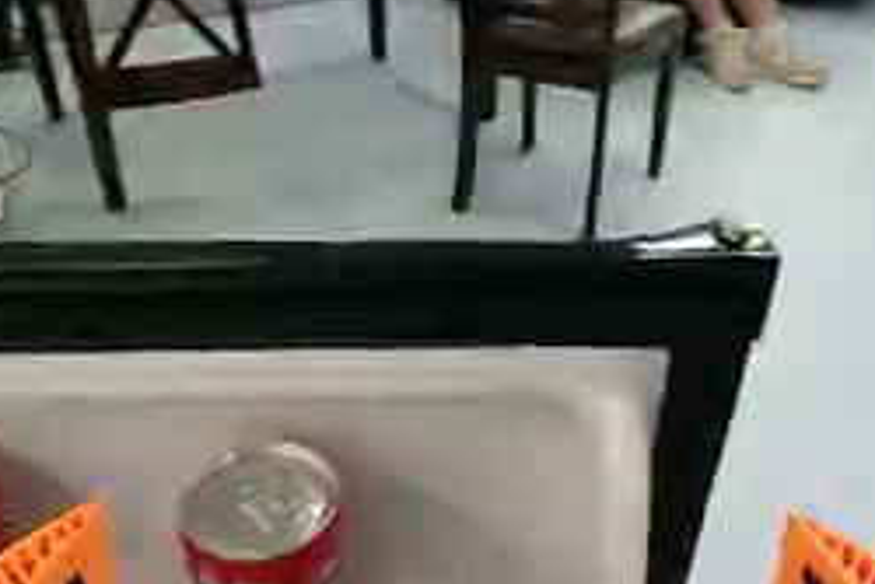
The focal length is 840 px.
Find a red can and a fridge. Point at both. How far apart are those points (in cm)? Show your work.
Red can: pixel (264, 515), depth ~ 27.1 cm
Fridge: pixel (519, 403), depth ~ 27.9 cm
Gap across the image ~ 9.1 cm
Depth gap = 27.9 - 27.1 = 0.8 cm
Distance = sqrt(gap across the image**2 + depth gap**2) = sqrt(9.1**2 + 0.8**2) = 9.1 cm
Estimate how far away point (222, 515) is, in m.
0.269
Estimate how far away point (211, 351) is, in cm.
26.8
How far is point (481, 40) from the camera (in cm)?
190.1
